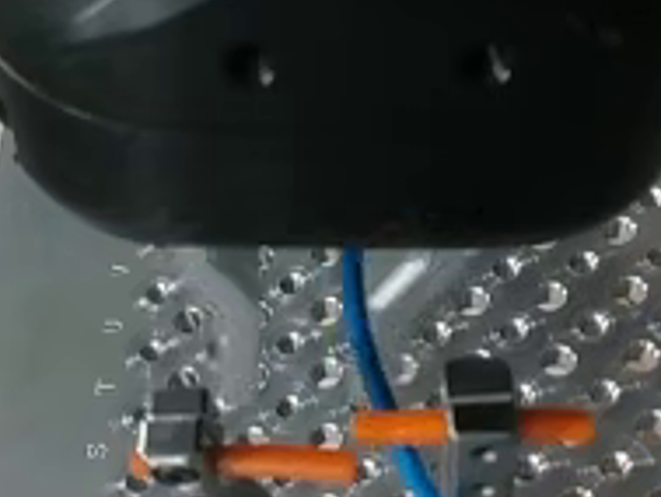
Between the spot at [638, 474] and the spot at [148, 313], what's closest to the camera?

spot at [638, 474]

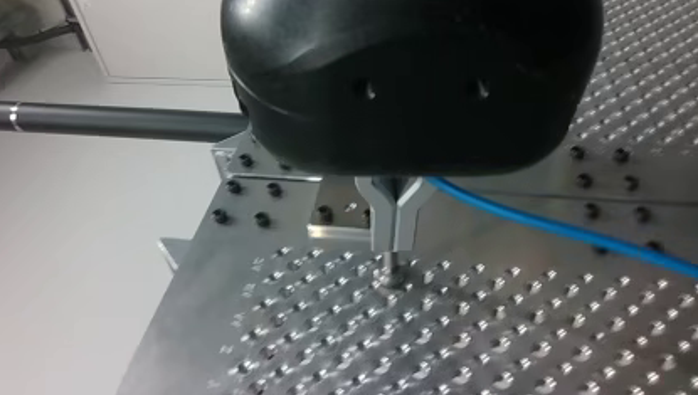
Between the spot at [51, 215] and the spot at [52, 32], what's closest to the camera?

spot at [51, 215]

